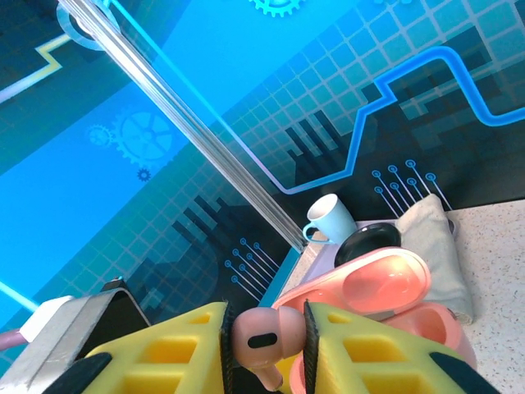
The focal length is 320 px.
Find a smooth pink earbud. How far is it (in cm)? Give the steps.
Position in the image: (268, 336)
Endpoints: (249, 368), (285, 306)
Size in pixels = √((285 - 249)² + (368 - 306)²) = 72 px
Physical size ≈ 1.8 cm
Distance from the camera = focal length × physical size / size in pixels = 320 × 1.8 / 72 = 8.0 cm
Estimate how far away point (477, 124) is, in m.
0.48
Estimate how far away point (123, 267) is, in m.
0.67
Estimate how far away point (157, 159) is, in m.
0.76
